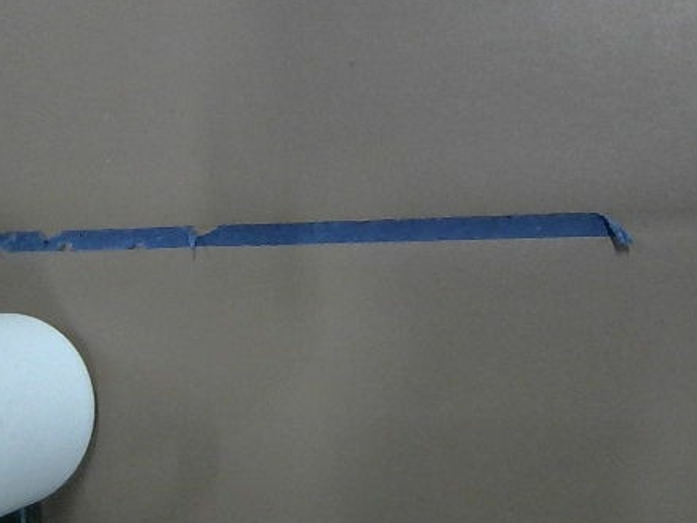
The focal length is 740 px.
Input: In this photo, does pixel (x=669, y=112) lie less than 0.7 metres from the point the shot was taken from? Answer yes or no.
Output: yes
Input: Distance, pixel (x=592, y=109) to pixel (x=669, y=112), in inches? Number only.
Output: 1.2
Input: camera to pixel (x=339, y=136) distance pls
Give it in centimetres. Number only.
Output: 32.6
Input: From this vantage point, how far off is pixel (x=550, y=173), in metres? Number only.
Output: 0.300
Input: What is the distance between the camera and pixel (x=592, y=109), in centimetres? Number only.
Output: 29.6
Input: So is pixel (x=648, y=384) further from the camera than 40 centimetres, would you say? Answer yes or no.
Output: no
